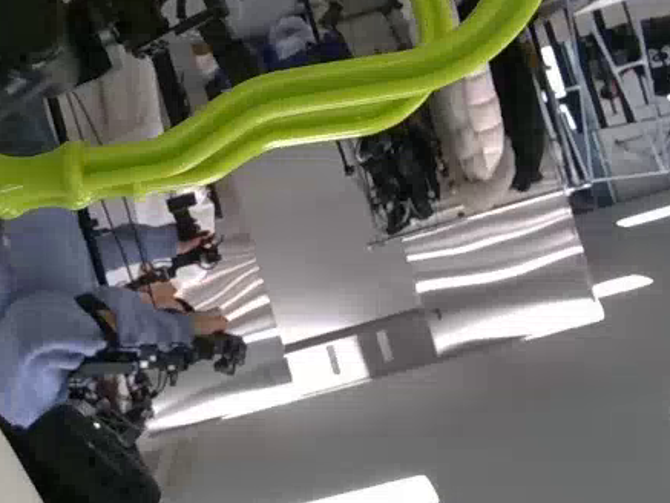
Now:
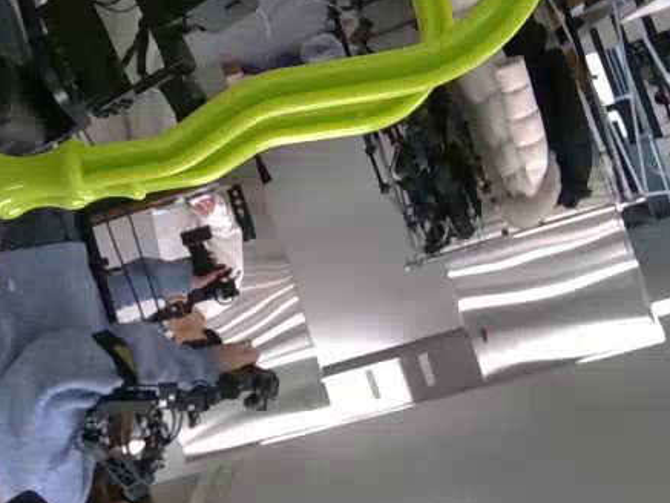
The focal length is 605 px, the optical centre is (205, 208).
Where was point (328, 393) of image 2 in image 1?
[290, 368]
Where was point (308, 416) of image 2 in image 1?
[270, 391]
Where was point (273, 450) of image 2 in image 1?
[236, 423]
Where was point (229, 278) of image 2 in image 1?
[212, 244]
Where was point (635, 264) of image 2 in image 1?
[580, 249]
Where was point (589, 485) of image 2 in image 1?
[533, 451]
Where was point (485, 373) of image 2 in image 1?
[439, 350]
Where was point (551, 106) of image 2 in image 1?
[507, 93]
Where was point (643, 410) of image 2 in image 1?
[582, 383]
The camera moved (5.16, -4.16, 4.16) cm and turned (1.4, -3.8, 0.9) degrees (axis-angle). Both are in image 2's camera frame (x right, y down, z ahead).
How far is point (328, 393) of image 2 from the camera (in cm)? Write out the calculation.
Match in image 1: (290, 368)
Lens distortion: small
Corrected for the turn = (290, 368) rotated by (-1.4, 3.8, -0.9) degrees = (335, 384)
Disparity in y = 384 − 393 = -9 px, too small to triangulate
Depth ≈ 380.4 cm
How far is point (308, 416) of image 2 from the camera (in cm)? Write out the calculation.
Match in image 1: (270, 391)
Lens distortion: small
Corrected for the turn = (270, 391) rotated by (-1.4, 3.8, -0.9) degrees = (315, 408)
Disparity in y = 408 − 416 = -8 px, too small to triangulate
Depth ≈ 385.9 cm
